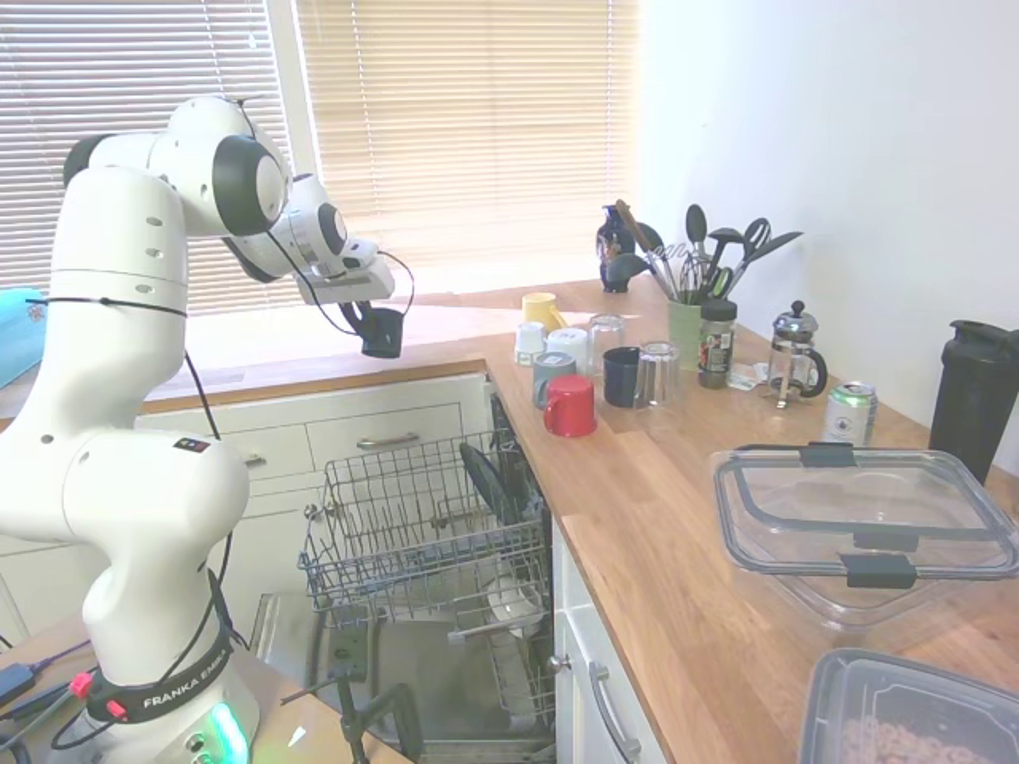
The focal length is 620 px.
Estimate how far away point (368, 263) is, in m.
1.164
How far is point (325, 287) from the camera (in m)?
1.227
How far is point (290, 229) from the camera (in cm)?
103.0
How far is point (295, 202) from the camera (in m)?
1.055
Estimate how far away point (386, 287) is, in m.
1.192
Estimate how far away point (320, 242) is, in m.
1.038
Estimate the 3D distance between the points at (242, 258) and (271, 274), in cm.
6.3
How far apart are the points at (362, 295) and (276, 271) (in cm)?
19.5
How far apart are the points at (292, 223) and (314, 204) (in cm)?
5.4
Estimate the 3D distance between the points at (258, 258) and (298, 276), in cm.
20.1
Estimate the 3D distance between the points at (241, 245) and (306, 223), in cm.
11.8
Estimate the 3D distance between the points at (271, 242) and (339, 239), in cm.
11.0
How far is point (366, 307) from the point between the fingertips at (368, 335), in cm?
7.2
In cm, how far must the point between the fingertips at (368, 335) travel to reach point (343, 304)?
8.8
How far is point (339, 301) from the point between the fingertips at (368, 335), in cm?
9.7
